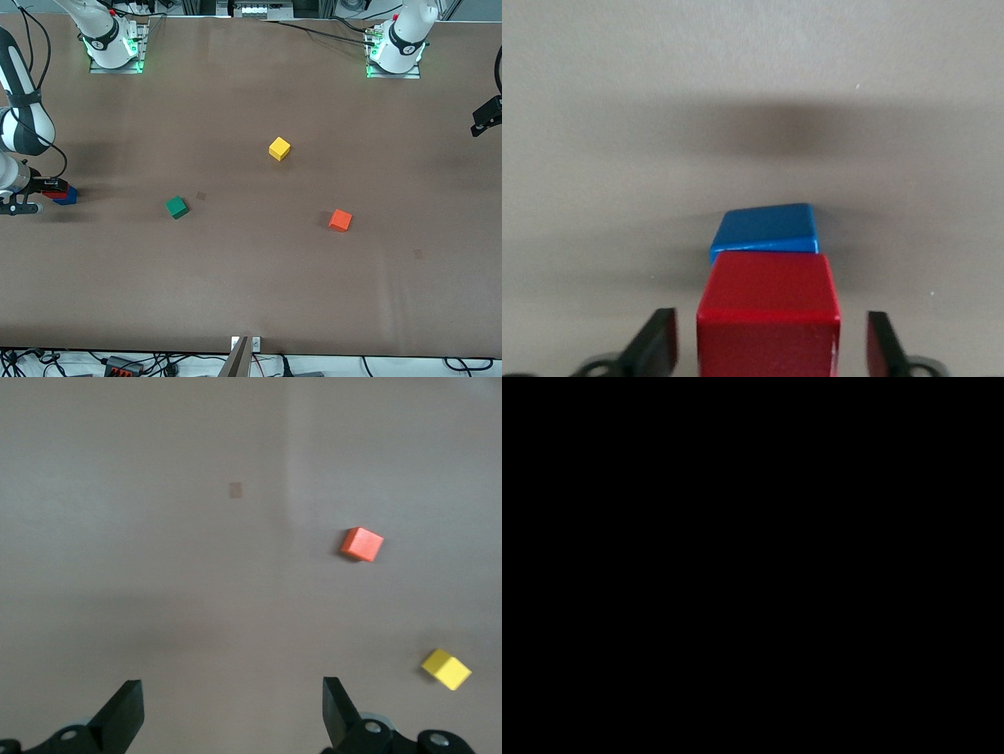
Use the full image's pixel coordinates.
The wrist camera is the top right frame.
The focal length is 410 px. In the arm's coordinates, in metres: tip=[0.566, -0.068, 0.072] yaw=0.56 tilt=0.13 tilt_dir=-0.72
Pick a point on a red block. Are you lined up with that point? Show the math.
Red block: at (768, 352)
Going straight down, the gripper lands at: (774, 326)
Error right in the picture: about -0.002 m
Error up in the picture: about 0.007 m (measured in the arm's xy plane; from this camera angle, the point appears below the landing spot)
Picture right, in the arm's axes = (cos(yaw), sin(yaw)) = (cos(0.56), sin(0.56)) = (0.847, 0.531)
Picture up, in the arm's axes = (-sin(yaw), cos(yaw)) = (-0.531, 0.847)
Move = error right * picture right + error up * picture up = -0.002 * (0.847, 0.531) + 0.007 * (-0.531, 0.847) = (-0.005, 0.005) m
Target = tip + move = (0.566, -0.068) + (-0.005, 0.005) = (0.561, -0.063) m
Distance to move = sqrt((-0.005)^2 + 0.005^2) = 0.007 m
Lined up (within 0.02 m)? 0.007 < 0.02, so yes
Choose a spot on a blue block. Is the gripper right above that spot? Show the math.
Blue block: at (766, 231)
Going straight down, the gripper lands at: (774, 326)
Error right in the picture: about -0.004 m
Error up in the picture: about 0.027 m
Picture right, in the arm's axes = (cos(yaw), sin(yaw)) = (cos(0.56), sin(0.56)) = (0.847, 0.531)
Picture up, in the arm's axes = (-sin(yaw), cos(yaw)) = (-0.531, 0.847)
Move = error right * picture right + error up * picture up = -0.004 * (0.847, 0.531) + 0.027 * (-0.531, 0.847) = (-0.018, 0.021) m
Target = tip + move = (0.566, -0.068) + (-0.018, 0.021) = (0.548, -0.047) m
Distance to move = sqrt((-0.018)^2 + 0.021^2) = 0.028 m
Lined up (within 0.02 m)? 0.028 >= 0.02, so no
